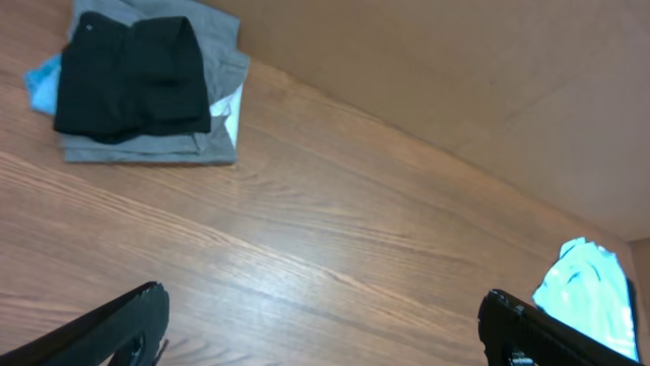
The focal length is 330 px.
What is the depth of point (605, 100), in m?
0.587
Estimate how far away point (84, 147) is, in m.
0.474
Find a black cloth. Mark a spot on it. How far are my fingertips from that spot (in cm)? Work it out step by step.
Where the fingertips would meet: at (322, 300), depth ≈ 9.5 cm
Black cloth: at (132, 81), depth ≈ 47.2 cm
Forward = object depth - fingertip depth = 47.2 - 9.5 = 37.7 cm
Right of the fingertips ≈ -27.8 cm
Down from the fingertips ≈ -18.1 cm
Distance = sqrt(forward^2 + right^2 + down^2) = sqrt(37.7^2 + (-27.8)^2 + (-18.1)^2) = 50.2 cm
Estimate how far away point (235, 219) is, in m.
0.559
